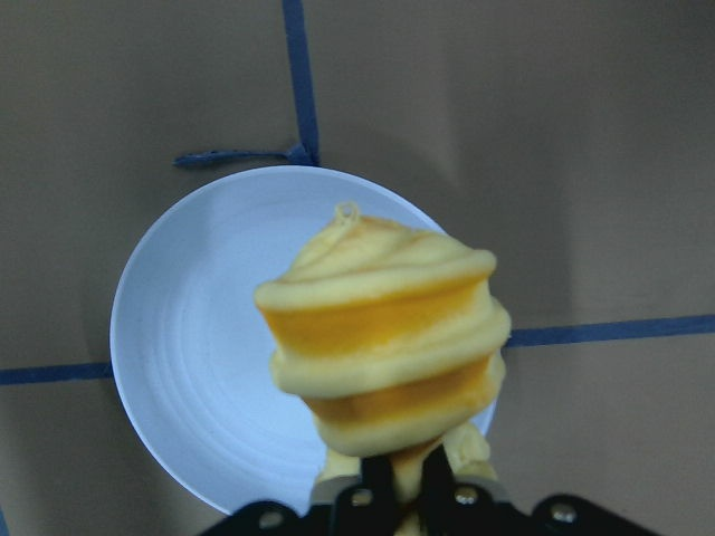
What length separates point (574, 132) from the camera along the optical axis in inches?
9.84

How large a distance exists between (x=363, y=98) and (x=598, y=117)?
0.113 metres

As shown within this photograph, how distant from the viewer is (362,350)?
0.352ft

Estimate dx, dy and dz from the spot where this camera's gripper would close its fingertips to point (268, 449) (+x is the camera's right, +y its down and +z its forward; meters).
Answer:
(-0.066, 0.047, 0.139)

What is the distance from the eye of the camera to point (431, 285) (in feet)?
0.356

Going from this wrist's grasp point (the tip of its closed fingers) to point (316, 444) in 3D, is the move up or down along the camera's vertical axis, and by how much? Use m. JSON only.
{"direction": "down", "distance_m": 0.044}

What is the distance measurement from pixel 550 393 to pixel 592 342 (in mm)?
36

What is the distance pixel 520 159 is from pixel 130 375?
0.232 meters

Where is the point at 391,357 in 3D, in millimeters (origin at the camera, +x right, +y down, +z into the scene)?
(6, 19, 107)

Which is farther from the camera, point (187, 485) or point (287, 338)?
point (187, 485)

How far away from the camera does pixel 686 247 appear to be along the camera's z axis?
0.257 meters

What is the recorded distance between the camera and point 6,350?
0.306 metres

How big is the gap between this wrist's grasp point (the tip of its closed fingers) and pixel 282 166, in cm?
14.2

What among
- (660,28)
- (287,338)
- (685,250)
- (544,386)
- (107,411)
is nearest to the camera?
(287,338)

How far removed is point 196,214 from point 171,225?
0.013 m

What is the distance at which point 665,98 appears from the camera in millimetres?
243

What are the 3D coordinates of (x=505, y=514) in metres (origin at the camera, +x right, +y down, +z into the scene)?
(0.030, 0.053, 0.110)

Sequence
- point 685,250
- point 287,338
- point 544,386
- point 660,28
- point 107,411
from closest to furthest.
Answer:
point 287,338 < point 660,28 < point 685,250 < point 544,386 < point 107,411

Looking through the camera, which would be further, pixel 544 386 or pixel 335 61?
pixel 544 386

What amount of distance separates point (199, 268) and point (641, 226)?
229mm

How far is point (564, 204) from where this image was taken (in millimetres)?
258

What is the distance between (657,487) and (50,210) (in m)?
0.370

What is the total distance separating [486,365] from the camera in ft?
0.378

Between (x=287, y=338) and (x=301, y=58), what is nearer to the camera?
(x=287, y=338)

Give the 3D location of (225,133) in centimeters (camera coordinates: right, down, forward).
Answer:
(-7.2, -6.7, 26.6)

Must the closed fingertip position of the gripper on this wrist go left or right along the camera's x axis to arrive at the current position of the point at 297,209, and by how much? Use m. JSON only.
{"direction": "left", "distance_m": 0.045}

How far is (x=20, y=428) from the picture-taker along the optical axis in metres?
0.317
